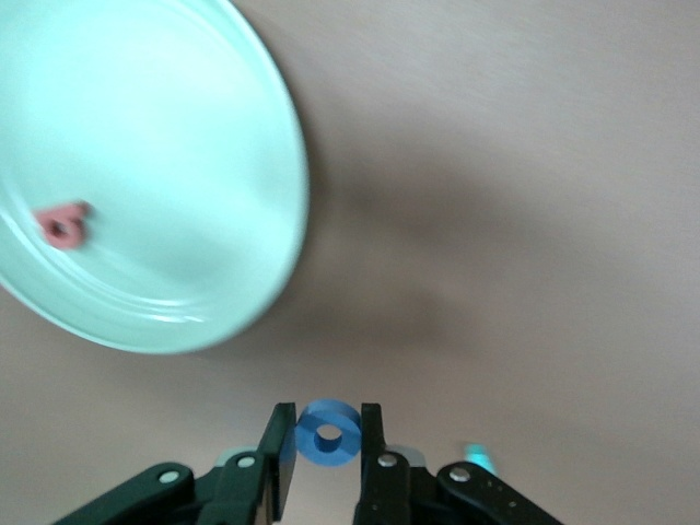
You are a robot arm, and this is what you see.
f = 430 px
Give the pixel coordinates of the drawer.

The camera can't see the drawer from here.

Find the distance between the point at [261, 199] and the camera. (Unit: cm) No need to be exact. Reply in plain English.

The point at [261, 199] lies at roughly 21 centimeters from the camera.

Give a pixel on the green plate, and its distance along the optical axis in cm.

[257, 142], 20 centimeters

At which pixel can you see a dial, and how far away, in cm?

No dial in view, so I can't say.

Can you tell if the point at [533, 435] is more than 40 centimeters away from the camera? Answer yes or no.

no

